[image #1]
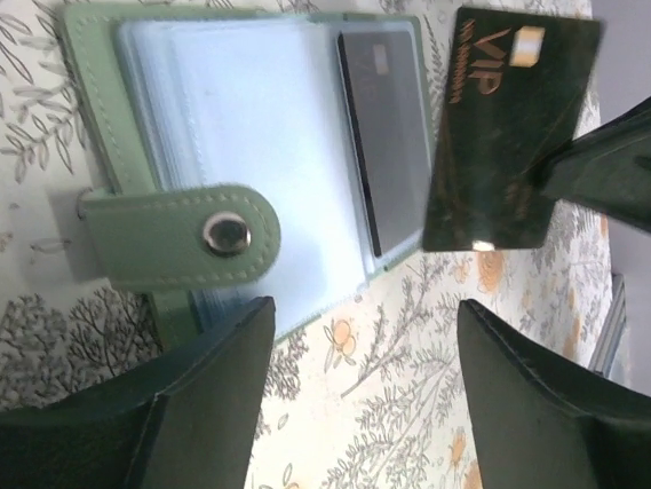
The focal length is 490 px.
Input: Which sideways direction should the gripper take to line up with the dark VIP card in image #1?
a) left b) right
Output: b)
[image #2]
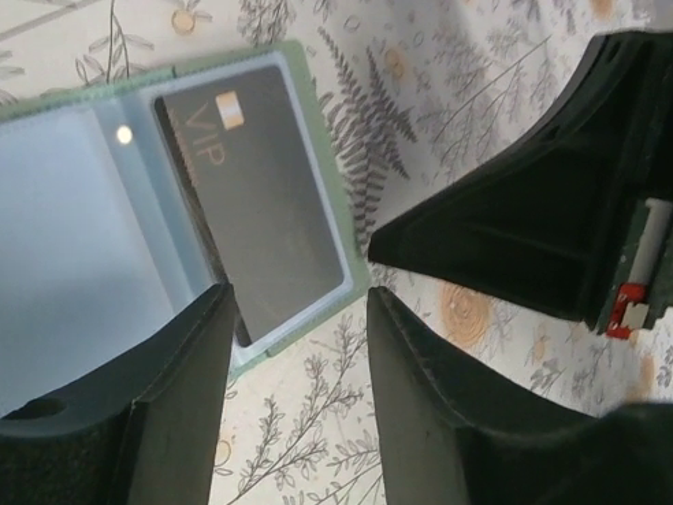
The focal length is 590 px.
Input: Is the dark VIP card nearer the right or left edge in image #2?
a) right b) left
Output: b)
